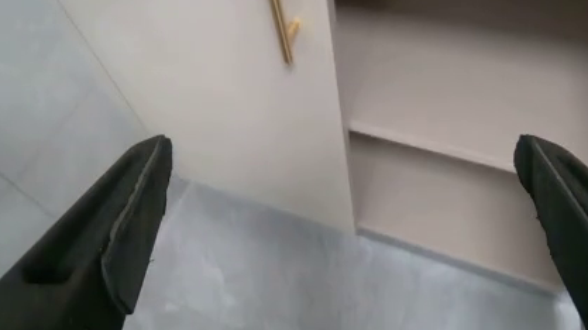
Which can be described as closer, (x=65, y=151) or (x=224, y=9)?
(x=224, y=9)

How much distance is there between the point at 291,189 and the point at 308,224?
20.6cm

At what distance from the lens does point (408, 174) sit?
34.61 inches

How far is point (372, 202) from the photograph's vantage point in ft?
2.833

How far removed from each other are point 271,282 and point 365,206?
253 millimetres

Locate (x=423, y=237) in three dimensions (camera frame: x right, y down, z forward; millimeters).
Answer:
(233, 130, 815)

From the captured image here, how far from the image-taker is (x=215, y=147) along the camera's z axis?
2.607 ft

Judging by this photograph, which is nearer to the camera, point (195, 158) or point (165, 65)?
point (165, 65)

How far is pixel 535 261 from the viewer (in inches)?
29.90

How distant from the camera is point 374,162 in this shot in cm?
90.4

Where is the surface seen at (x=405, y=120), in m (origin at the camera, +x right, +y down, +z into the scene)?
(0.150, -0.060, 0.611)

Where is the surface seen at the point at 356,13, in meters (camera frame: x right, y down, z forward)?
(0.101, -0.246, 0.736)

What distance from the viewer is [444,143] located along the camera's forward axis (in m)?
0.582

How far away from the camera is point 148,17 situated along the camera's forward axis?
0.563 metres

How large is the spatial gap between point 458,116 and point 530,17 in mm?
231

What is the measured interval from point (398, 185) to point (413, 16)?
0.316m

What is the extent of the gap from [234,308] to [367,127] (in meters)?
0.503

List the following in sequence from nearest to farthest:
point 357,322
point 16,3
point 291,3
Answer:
point 291,3
point 16,3
point 357,322

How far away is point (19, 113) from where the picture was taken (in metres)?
0.665

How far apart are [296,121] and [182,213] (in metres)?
0.530

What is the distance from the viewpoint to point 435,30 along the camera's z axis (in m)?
0.697

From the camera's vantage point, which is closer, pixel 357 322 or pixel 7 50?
pixel 7 50

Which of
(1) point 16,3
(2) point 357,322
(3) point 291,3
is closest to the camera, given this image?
(3) point 291,3
